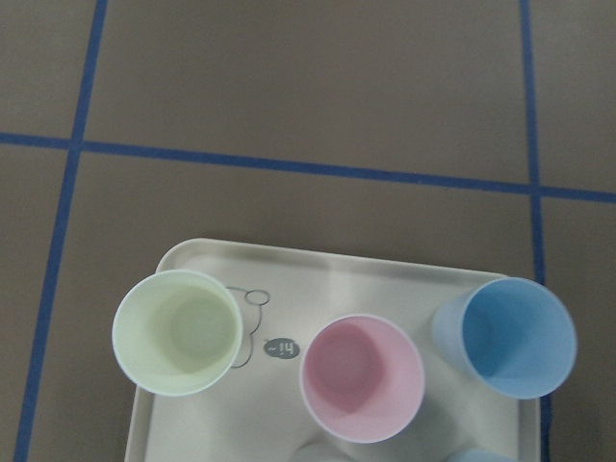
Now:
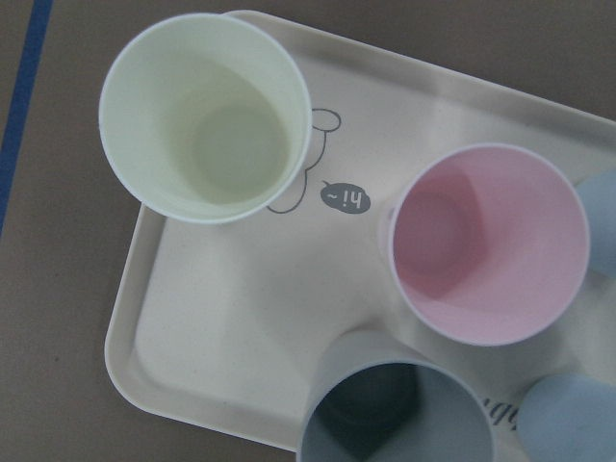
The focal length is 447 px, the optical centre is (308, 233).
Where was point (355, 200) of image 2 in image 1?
[289, 349]
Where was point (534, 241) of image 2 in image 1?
[400, 362]
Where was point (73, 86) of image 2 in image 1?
[81, 305]
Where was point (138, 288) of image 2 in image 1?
[139, 446]
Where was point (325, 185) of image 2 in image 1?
[266, 341]
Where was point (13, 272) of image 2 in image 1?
[44, 451]
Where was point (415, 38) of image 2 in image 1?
[309, 234]
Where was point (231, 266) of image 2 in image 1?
[207, 415]
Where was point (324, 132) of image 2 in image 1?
[259, 305]
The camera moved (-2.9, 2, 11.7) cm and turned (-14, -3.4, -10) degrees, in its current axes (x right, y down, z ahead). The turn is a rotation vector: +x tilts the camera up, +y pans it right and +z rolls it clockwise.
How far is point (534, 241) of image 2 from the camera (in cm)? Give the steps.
Same point in image 1: (400, 362)
Lens distortion: small
With the camera's turn undone = (400, 362) rotated by (14, 3.4, 10) degrees = (410, 266)
Disparity in x = 410 - 534 = -124 px
Pixels from centre = 410 - 308 = 102 px
Depth = (focal length * move right - pixels from centre * move ahead) / disparity = (447 * (-2.9) - 102 * 11.7) / (-124) = (-1296.3 - 1193.4) / (-124) = -2489.7 / (-124) = 20.1 cm
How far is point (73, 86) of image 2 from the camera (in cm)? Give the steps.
Same point in image 1: (81, 305)
Lens distortion: small
With the camera's turn undone = (81, 305) rotated by (14, 3.4, 10) degrees = (114, 158)
Disparity in y = 158 - 86 = 72 px
Pixels from centre = 158 - 233 = -75 px
Depth = (focal length * move down - pixels from centre * move ahead) / disparity = (447 * 2 - (-75) * 11.7) / 72 = (894 - (-877.5)) / 72 = 1771.5 / 72 = 24.6 cm
